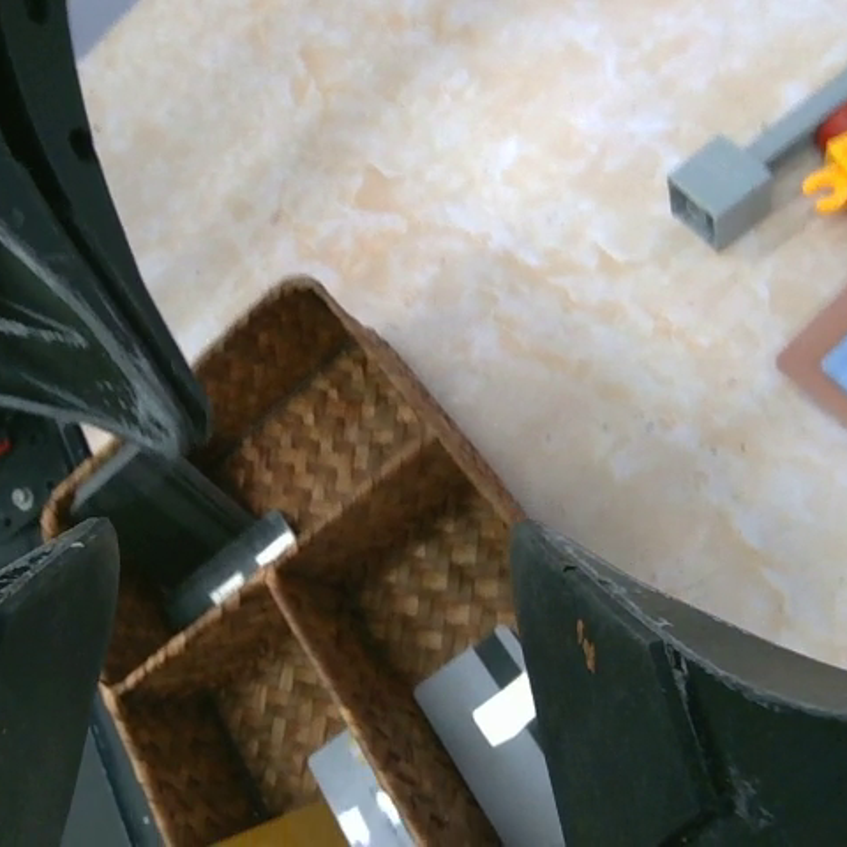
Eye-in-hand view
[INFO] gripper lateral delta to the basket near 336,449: Right 0.6 cm
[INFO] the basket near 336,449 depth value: 41.1 cm
